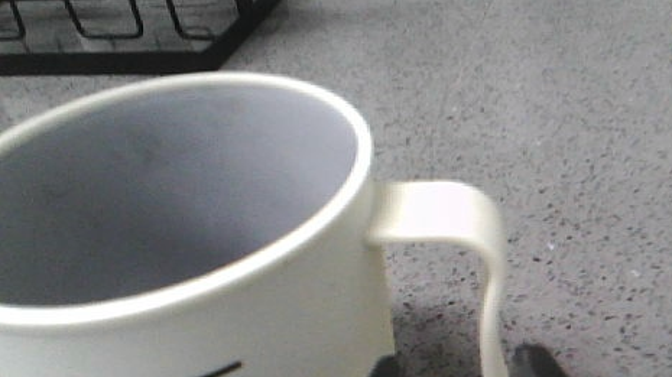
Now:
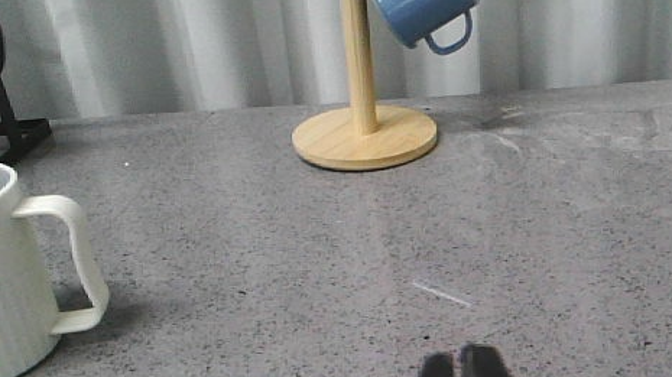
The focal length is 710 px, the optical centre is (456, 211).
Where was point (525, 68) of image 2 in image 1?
out of view
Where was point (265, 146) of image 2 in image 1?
[613, 38]
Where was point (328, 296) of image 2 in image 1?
out of view
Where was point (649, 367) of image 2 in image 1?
out of view
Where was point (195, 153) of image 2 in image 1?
[504, 44]
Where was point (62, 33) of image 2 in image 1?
out of view
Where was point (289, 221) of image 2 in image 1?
out of view
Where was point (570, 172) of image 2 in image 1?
out of view
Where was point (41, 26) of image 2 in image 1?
out of view
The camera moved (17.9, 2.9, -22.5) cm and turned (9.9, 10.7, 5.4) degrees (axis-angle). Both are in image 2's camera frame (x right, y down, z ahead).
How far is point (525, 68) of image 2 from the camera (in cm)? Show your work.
In image 1: out of view, so can't triangulate
Depth by eye ~ 78.5 cm
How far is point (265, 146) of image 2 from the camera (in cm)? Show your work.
In image 1: (613, 38)
Lens distortion: small
With the camera's turn undone = (613, 38) rotated by (-9.9, -10.7, -5.4) degrees = (465, 159)
Disparity in x = 465 - 265 = 200 px
Pixels from centre = 465 - 456 = 9 px
Depth = (focal length * move right - pixels from centre * move ahead) / disparity = (710 * 17.9 - 9 * (-22.5)) / 200 = (12709 - (-202.5)) / 200 = 12911.5 / 200 = 64.6 cm
